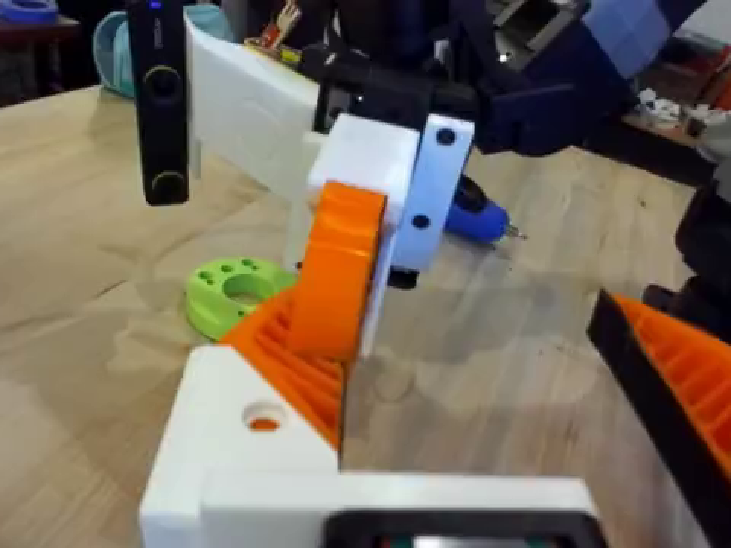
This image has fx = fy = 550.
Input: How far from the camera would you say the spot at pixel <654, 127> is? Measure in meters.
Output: 1.59 m
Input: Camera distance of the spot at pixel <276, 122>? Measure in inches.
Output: 10 in
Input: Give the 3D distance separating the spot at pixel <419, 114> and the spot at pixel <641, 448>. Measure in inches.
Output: 12 in
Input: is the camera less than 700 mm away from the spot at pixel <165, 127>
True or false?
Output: true
